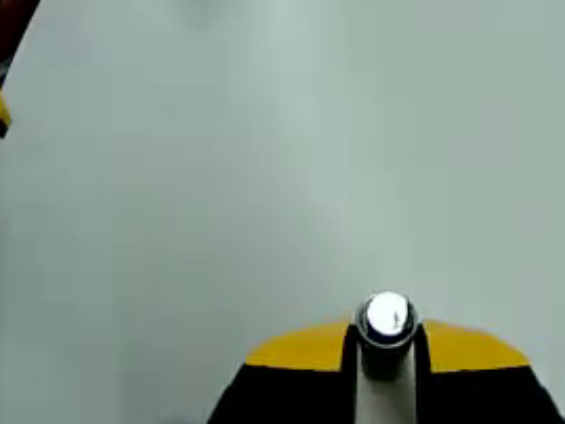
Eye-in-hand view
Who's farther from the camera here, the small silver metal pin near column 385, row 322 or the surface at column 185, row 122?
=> the surface at column 185, row 122
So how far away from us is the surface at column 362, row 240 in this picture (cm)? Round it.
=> roughly 18 cm
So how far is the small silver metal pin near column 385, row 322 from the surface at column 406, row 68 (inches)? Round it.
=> roughly 7 in
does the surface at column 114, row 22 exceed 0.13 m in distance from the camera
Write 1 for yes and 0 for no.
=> 1
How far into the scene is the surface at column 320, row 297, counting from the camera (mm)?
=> roughly 170 mm
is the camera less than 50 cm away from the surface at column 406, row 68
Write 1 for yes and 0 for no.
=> 1
